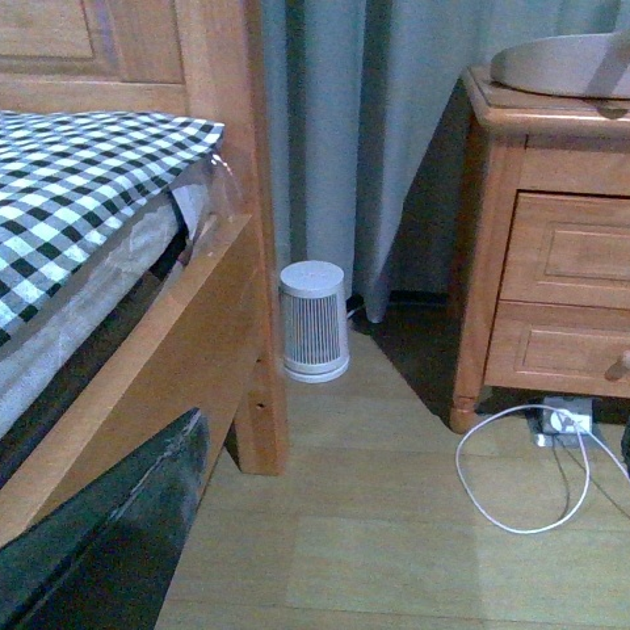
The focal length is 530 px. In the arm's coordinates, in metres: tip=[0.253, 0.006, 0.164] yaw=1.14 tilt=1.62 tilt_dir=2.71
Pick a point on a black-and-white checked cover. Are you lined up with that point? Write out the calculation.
Black-and-white checked cover: at (41, 197)
Where the gripper would land if it went straight down: below the image
Gap right in the image ≈ -0.187 m
Gap up in the image ≈ 0.204 m
Image right, in the arm's axes = (cos(yaw), sin(yaw)) = (cos(1.14), sin(1.14)) = (0.418, 0.909)
Image up, in the arm's axes = (-sin(yaw), cos(yaw)) = (-0.909, 0.418)
Move = gap right × image right + gap up × image up = -0.187 × (0.418, 0.909) + 0.204 × (-0.909, 0.418) = (-0.264, -0.085) m
New position = tip + move = (0.253, 0.006) + (-0.264, -0.085) = (-0.011, -0.079) m
Distance to move = √((-0.264)² + (-0.085)²) = 0.277 m
Lined up (within 0.02 m)? 0.277 ≥ 0.02, so no
